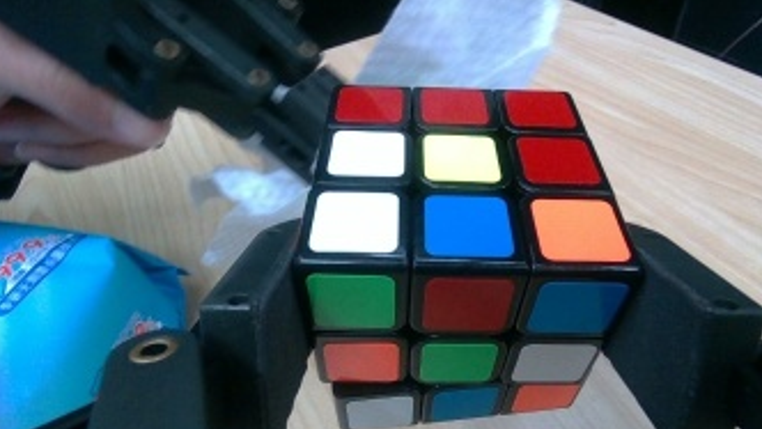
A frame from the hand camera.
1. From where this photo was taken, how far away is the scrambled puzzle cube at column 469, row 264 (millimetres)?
73
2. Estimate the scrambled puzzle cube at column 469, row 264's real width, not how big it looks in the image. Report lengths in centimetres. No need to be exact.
5
